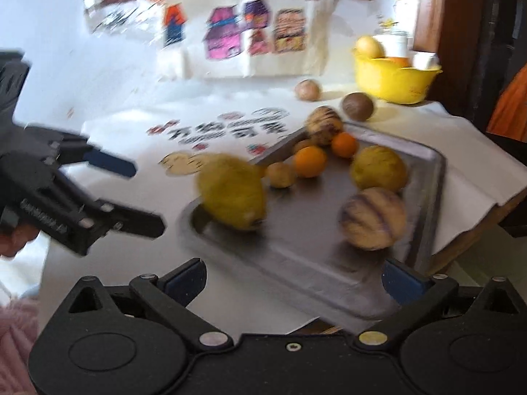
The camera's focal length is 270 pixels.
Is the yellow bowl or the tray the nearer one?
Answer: tray
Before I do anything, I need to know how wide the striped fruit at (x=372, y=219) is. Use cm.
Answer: 5.3
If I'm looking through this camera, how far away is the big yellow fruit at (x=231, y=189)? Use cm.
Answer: 20.2
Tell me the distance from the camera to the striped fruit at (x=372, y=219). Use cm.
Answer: 19.7
